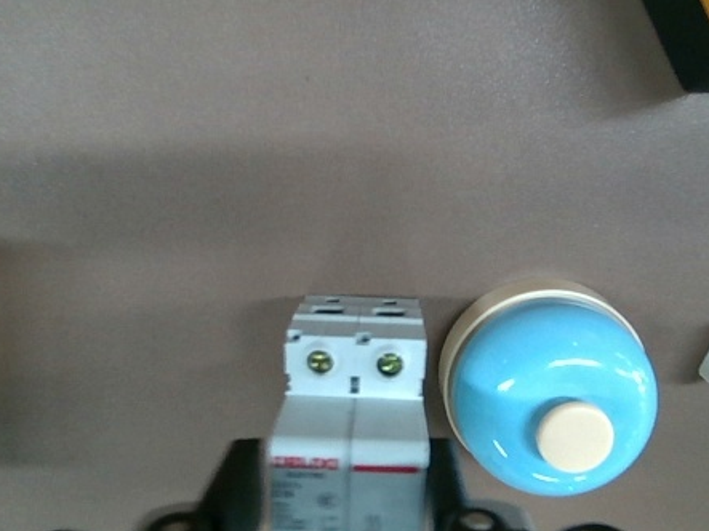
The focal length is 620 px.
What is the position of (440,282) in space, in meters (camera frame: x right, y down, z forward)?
(0.027, 0.005, 0.194)

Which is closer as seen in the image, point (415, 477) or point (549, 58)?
point (415, 477)

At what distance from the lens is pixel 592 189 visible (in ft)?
0.60

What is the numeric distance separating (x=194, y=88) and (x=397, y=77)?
2.37 inches

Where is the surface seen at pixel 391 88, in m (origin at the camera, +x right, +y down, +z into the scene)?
(0.011, -0.052, 0.180)

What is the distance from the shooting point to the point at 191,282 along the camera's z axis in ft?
0.65

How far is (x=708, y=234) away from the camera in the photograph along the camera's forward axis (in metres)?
0.18

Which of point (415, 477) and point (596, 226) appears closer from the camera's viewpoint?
point (415, 477)

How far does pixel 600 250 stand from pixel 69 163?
16.5 centimetres

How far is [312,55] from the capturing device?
0.18 metres

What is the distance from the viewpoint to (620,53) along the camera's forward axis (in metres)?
0.17

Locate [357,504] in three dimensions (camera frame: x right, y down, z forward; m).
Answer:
(0.001, 0.054, 0.142)

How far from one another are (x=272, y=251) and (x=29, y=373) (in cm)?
9.2

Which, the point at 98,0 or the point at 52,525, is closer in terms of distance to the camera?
the point at 98,0

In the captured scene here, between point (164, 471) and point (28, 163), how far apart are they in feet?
0.36

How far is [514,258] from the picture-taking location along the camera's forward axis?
0.626 ft

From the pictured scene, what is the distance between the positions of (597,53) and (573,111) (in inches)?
0.68

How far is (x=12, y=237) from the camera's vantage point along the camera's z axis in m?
0.20

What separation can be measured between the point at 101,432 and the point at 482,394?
12.9cm

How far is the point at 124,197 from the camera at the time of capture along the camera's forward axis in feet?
0.63

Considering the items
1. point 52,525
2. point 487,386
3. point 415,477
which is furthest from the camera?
point 52,525

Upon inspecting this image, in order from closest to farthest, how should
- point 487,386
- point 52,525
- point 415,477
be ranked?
point 415,477
point 487,386
point 52,525

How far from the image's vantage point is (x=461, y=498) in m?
0.13
